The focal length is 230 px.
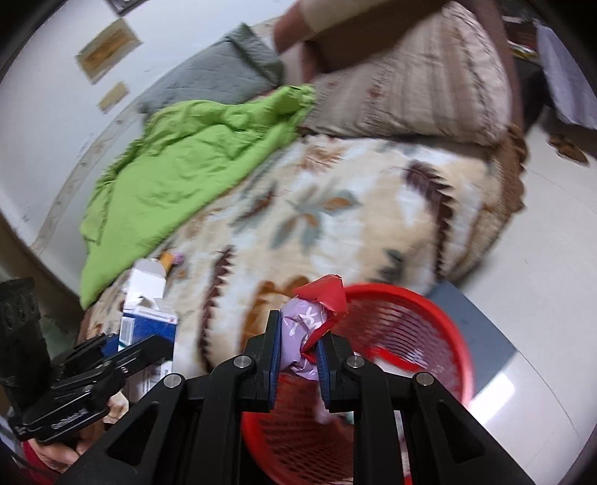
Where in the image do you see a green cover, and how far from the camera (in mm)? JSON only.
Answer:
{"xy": [179, 168], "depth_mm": 726}

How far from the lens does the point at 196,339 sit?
0.303m

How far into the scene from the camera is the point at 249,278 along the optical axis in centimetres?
32.6

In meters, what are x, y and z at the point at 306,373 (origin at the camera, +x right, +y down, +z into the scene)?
(0.006, 0.058, 0.104)

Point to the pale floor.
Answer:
[552, 284]

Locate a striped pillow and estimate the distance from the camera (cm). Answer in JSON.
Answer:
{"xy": [410, 93], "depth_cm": 29.6}

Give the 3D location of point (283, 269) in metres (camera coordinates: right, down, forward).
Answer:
(-0.015, 0.016, 0.306)

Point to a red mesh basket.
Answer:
(422, 336)

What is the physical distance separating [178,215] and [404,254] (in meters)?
0.679

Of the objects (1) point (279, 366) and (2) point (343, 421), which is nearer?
(1) point (279, 366)

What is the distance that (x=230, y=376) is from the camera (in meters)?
0.071

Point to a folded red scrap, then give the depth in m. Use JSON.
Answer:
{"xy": [327, 299], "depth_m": 0.103}

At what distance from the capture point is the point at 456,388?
12.2 cm

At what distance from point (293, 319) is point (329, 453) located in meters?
0.230

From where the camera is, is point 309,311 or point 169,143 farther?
point 169,143

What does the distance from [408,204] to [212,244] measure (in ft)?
1.249

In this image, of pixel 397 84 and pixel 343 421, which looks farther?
pixel 397 84

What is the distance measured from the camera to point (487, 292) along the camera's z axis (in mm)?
467

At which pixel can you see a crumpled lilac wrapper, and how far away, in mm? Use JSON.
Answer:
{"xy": [299, 332], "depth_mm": 103}

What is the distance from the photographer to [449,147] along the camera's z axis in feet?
0.947

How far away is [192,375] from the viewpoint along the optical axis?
0.893ft

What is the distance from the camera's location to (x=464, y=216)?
0.267 metres

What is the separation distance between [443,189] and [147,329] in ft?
1.219
